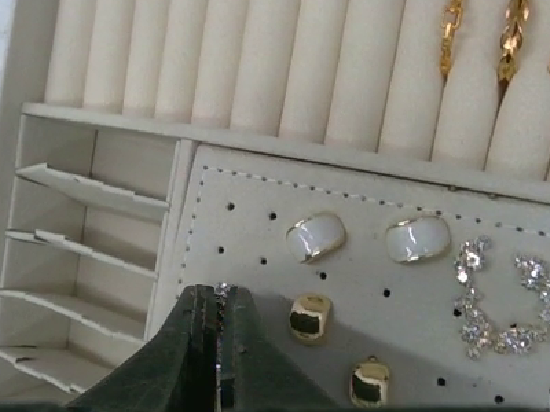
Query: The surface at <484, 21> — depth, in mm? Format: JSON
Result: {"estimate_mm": 139}
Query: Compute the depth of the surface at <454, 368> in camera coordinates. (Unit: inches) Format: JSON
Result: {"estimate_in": 5.3}
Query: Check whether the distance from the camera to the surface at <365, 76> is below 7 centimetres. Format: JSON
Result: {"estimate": false}
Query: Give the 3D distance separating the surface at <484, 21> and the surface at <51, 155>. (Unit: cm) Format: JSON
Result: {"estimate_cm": 14.0}
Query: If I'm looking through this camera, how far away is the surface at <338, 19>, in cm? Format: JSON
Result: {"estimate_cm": 15.6}
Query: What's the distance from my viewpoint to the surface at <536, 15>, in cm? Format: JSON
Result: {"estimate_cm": 13.5}
